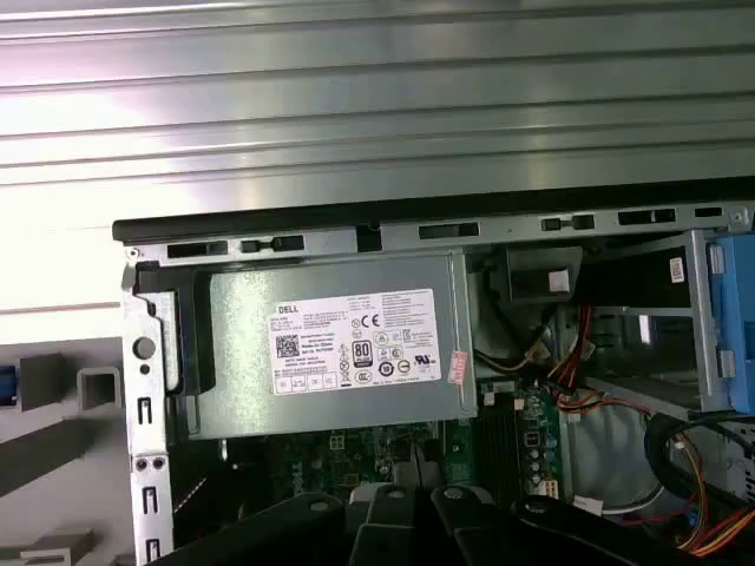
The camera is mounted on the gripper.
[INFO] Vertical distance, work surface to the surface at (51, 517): 0 cm.
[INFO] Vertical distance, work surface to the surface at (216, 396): 15 cm.
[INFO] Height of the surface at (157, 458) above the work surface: 17 cm.
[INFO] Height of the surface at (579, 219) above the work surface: 16 cm.
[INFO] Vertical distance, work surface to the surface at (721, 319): 16 cm.
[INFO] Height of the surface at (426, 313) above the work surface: 15 cm.
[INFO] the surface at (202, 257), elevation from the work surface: 16 cm.
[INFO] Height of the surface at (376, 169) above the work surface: 0 cm.
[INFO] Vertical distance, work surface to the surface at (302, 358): 15 cm.
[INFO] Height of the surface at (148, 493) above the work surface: 17 cm.
